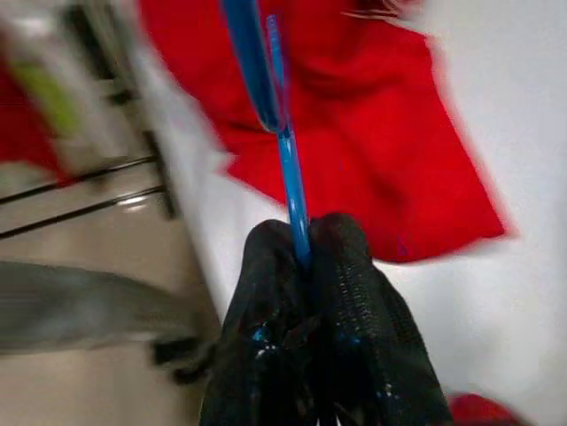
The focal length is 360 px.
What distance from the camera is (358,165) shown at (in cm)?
28.2

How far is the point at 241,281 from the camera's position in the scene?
74 millimetres

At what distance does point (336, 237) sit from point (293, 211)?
0.013 metres

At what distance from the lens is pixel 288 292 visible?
0.067m

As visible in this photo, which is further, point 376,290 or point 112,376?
point 112,376

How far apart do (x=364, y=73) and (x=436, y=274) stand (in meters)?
0.173

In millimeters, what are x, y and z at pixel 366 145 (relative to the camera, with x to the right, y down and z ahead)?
(66, -52, 290)

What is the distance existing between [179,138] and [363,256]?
25.3cm

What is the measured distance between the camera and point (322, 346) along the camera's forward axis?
0.062 metres

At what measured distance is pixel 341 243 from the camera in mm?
74

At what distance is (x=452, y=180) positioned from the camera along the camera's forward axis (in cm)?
27.1

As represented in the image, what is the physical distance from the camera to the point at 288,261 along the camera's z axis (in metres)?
0.076

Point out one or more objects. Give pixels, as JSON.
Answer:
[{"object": "blue hanger", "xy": [266, 80]}]

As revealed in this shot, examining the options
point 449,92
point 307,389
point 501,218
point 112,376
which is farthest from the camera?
point 112,376

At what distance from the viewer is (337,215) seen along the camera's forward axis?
0.281 feet

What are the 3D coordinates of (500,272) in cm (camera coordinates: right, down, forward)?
(13.5, 3.7, 22.7)

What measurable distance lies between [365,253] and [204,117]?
0.264 meters

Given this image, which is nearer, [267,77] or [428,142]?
[267,77]
